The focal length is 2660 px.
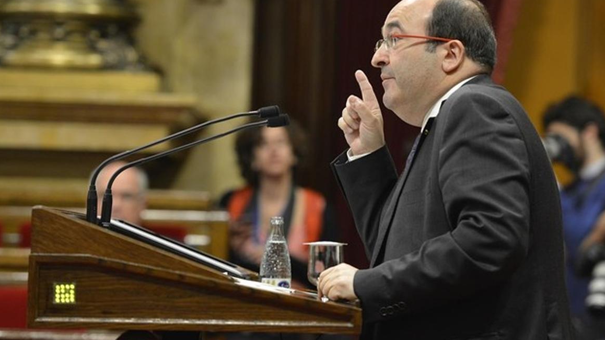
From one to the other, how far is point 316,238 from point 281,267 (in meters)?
5.48

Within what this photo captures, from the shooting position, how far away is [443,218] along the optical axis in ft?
17.0

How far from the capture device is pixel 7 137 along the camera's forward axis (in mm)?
13673

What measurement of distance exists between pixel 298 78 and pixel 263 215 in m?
2.33

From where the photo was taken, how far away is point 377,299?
508 cm

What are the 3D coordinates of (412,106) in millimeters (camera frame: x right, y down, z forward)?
(230, -133, 5539)

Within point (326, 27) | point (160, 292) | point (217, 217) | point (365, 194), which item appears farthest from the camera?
point (326, 27)

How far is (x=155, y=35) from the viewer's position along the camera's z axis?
1444 cm

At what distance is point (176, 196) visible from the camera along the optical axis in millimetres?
12383

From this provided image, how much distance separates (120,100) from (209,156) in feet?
3.73

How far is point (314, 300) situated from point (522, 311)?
439 millimetres

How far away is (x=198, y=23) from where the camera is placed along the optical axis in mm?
14548

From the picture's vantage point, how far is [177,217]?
11.7m

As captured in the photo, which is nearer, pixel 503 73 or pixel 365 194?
pixel 365 194

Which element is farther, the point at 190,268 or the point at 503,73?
the point at 503,73

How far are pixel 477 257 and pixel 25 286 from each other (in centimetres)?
461

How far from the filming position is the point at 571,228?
37.2 ft

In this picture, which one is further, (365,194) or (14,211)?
(14,211)

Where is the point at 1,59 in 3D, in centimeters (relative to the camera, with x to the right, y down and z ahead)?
(-154, -57, 1364)

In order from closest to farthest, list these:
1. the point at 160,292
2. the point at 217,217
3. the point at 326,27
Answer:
the point at 160,292 < the point at 217,217 < the point at 326,27

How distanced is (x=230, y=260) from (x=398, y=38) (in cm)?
534

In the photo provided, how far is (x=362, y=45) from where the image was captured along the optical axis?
13.2m

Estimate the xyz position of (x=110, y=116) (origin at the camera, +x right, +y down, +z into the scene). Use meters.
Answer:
(-0.98, -0.27, 13.53)
